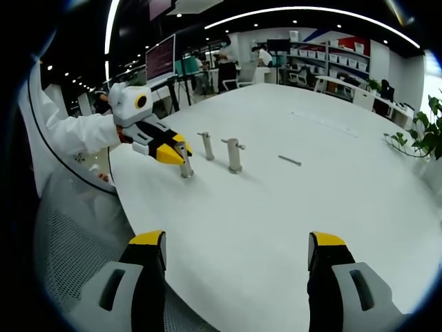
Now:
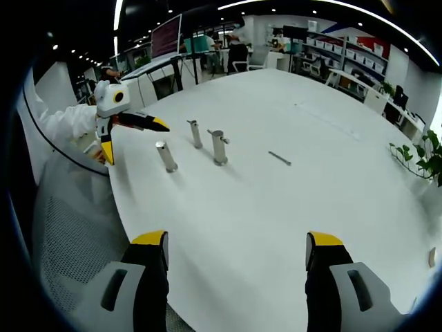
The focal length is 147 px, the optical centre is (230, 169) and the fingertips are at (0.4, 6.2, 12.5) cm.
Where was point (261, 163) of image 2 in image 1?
[274, 167]
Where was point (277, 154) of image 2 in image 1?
[287, 157]
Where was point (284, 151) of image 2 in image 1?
[292, 153]
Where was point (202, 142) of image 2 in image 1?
[214, 153]
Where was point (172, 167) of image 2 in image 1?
[188, 173]
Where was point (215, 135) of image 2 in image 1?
[230, 143]
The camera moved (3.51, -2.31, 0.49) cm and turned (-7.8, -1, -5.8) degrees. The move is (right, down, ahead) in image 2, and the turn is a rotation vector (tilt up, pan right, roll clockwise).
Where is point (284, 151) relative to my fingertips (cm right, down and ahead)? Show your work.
Match in image 1: (292, 153)
Lens distortion: too large to triangulate
Estimated depth ≈ 29.3 cm
Right of the camera ≈ 11.3 cm
Down from the camera ≈ -3.9 cm
Offset = (right, down, depth) − fingertips = (11.3, -3.9, 29.3) − (0.4, 6.2, 12.5) = (10.9, -10.1, 16.8) cm
If I closed now, would that point be between the fingertips? no
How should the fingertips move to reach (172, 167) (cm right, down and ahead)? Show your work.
Match in image 1: (188, 173)
Lens distortion: too large to triangulate
Estimated depth ≈ 26.3 cm
Right of the camera ≈ -11.1 cm
Down from the camera ≈ -0.5 cm
Offset = (right, down, depth) − fingertips = (-11.1, -0.5, 26.3) − (0.4, 6.2, 12.5) = (-11.5, -6.7, 13.8) cm
If I closed now, would that point be between the fingertips? no
